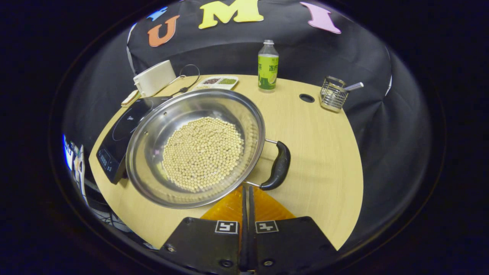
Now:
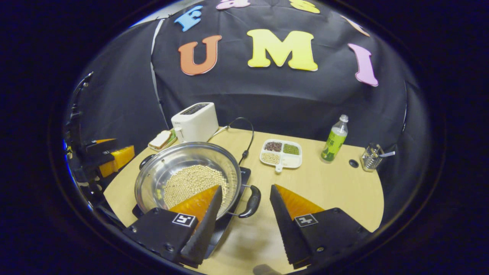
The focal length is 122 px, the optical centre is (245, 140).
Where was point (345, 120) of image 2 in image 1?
[270, 42]
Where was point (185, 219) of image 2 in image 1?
on the gripper
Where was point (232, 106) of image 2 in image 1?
[188, 60]
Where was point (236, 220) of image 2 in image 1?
hidden
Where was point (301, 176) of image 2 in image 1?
hidden
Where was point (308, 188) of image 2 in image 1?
hidden
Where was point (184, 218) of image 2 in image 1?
on the gripper
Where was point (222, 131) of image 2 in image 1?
[178, 79]
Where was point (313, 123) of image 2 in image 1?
hidden
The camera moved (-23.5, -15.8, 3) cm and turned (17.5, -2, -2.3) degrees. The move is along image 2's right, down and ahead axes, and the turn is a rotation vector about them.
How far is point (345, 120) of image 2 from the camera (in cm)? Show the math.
In image 1: (270, 42)
Lens distortion: too large to triangulate
Depth ≈ 29.8 cm
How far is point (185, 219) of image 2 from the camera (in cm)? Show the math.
In image 1: it moves with the camera, so can't triangulate
Depth ≈ 6.4 cm
